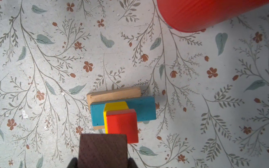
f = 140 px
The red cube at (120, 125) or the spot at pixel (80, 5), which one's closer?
It's the red cube at (120, 125).
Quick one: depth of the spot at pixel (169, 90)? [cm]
About 24.9 cm from the camera.
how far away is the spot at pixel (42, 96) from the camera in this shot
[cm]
Roughly 21.2 cm.
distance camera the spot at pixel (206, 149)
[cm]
It's about 26.8 cm away.
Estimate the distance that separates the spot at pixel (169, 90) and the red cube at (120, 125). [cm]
~13.3 cm
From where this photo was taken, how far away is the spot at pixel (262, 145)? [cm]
The spot at pixel (262, 145) sits about 28.3 cm away.
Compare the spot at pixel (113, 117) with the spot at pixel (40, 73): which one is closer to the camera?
The spot at pixel (113, 117) is closer to the camera.
